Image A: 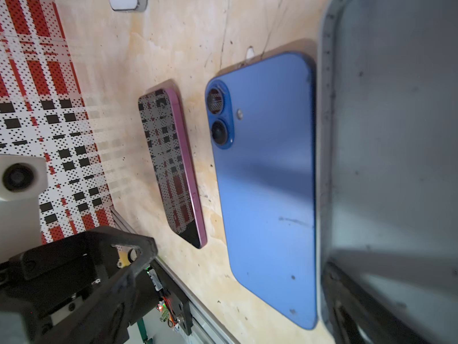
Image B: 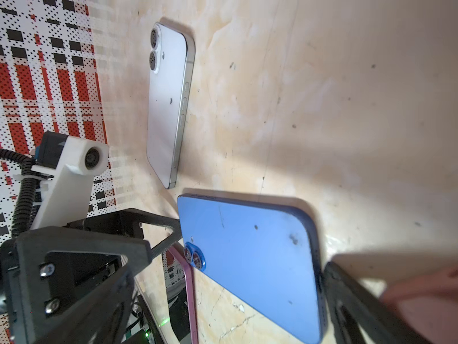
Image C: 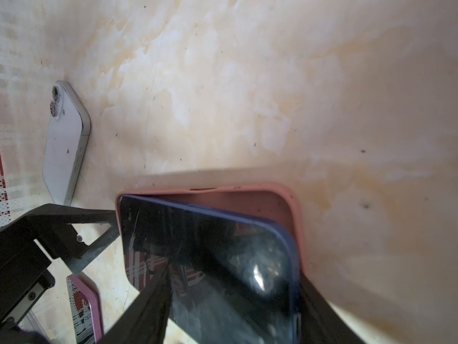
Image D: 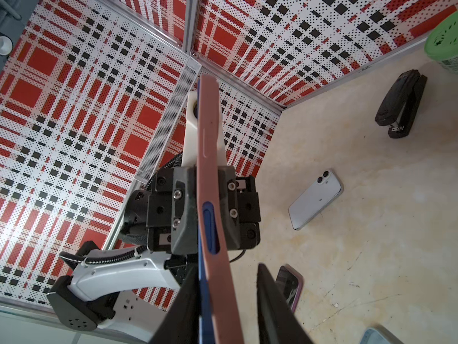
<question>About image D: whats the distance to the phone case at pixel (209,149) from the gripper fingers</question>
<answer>about 6.0 cm</answer>
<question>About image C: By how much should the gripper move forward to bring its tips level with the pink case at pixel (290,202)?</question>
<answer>about 1.5 cm</answer>
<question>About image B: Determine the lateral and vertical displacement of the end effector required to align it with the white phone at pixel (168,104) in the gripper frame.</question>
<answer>left: 5.2 cm and up: 5.5 cm</answer>
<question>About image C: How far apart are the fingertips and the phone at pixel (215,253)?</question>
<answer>about 1.4 cm</answer>
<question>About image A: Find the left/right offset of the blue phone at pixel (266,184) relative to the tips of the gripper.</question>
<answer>right: 2.4 cm</answer>
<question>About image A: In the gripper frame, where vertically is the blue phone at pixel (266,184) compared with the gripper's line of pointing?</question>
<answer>up: 3.0 cm</answer>
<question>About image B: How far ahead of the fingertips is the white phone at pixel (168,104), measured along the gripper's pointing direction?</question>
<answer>about 12.8 cm</answer>
